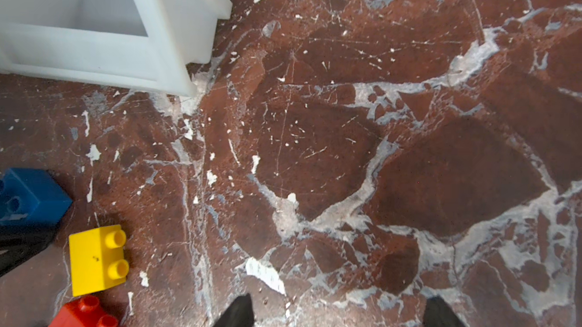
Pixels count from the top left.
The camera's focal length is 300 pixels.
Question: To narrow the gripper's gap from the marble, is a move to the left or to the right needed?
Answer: Right

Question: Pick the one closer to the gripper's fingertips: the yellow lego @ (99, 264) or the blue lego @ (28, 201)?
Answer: The yellow lego

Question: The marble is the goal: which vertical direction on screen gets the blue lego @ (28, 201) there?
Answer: Up

